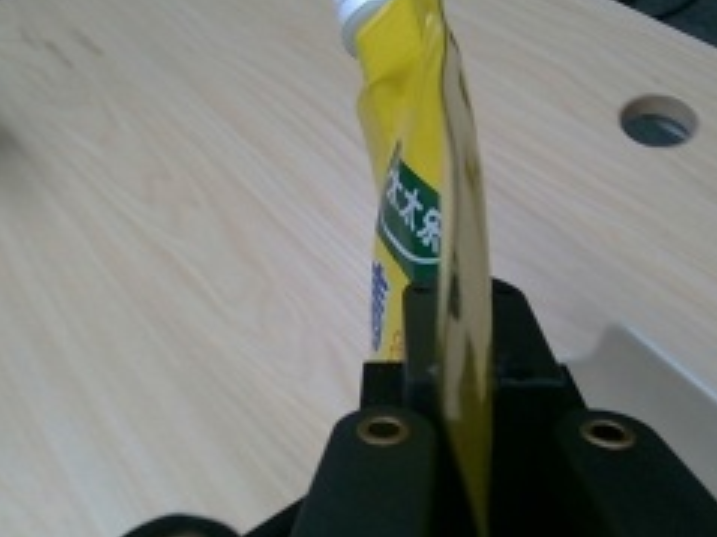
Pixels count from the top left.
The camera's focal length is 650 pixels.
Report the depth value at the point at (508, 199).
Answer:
0.405 meters
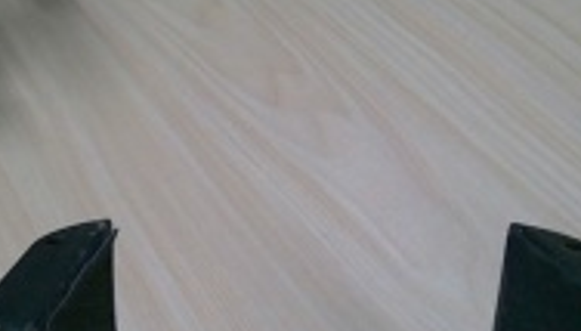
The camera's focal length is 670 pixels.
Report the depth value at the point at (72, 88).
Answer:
0.367 meters
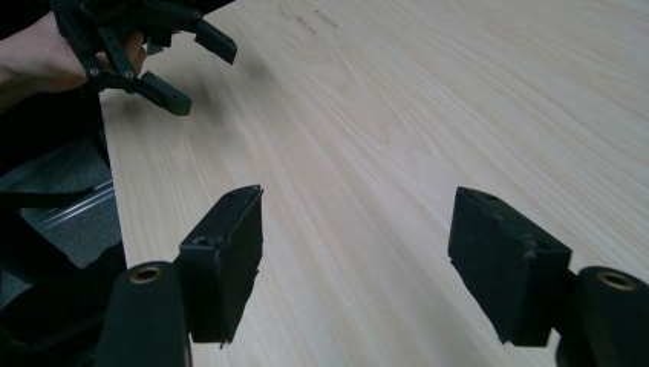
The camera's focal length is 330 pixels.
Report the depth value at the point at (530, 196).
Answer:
0.234 meters
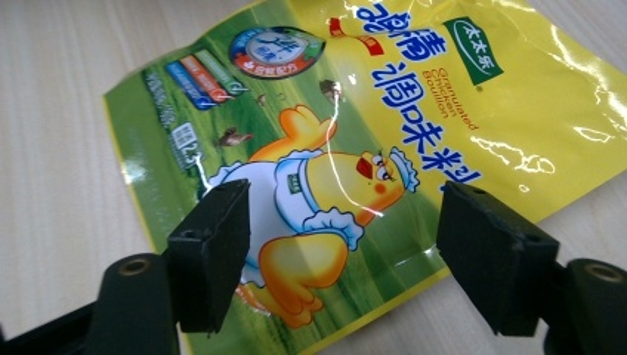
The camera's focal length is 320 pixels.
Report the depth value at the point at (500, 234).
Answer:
0.067 meters
